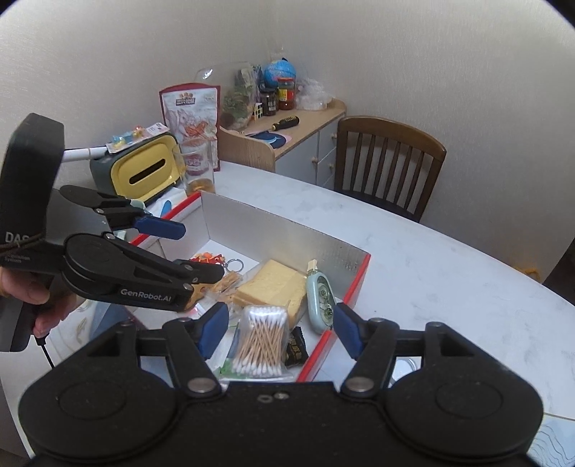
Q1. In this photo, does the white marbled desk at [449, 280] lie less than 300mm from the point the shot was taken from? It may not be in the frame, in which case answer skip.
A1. no

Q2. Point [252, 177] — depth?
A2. 639mm

